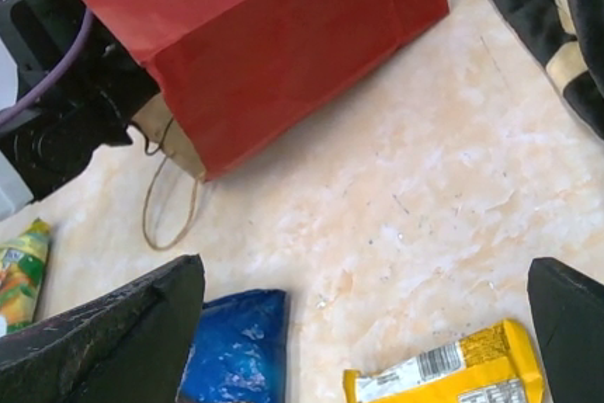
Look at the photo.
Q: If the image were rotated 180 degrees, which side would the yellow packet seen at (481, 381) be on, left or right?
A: Left
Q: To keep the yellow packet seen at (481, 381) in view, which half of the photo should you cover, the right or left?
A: Left
